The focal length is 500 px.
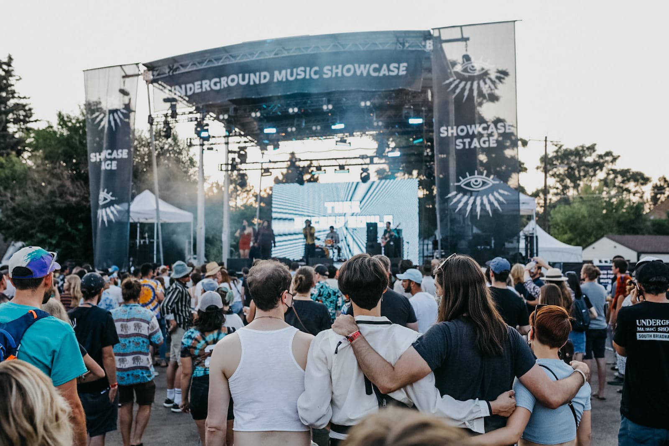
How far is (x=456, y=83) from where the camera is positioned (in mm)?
10656

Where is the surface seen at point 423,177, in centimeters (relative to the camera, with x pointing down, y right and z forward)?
(-172, 331, 1847)

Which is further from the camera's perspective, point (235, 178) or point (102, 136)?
point (235, 178)

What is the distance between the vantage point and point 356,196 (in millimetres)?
16141

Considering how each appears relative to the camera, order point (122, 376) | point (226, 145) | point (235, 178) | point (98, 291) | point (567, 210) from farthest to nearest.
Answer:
1. point (567, 210)
2. point (235, 178)
3. point (226, 145)
4. point (122, 376)
5. point (98, 291)

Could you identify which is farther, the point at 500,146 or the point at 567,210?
the point at 567,210

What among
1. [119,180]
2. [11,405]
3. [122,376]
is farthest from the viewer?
[119,180]

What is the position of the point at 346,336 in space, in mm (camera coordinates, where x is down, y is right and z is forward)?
(447, 47, 1946)

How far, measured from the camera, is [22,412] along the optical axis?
1193mm

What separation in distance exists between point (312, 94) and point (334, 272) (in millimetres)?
7926

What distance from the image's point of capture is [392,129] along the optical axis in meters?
15.4

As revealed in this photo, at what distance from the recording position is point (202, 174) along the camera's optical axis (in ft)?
52.4

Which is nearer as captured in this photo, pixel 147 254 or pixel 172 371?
pixel 172 371

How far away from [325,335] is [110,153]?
12.4 m

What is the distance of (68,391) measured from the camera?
223 centimetres

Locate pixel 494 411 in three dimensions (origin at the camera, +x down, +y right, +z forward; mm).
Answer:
(741, 631, 1949)

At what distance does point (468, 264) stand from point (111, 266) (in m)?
12.0

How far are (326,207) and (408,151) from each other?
4848mm

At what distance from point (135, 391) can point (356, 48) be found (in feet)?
32.0

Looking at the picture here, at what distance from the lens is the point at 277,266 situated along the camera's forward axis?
2.46 metres

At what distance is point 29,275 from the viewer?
229 centimetres

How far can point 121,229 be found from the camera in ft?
41.1

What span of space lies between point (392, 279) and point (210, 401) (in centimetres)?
539
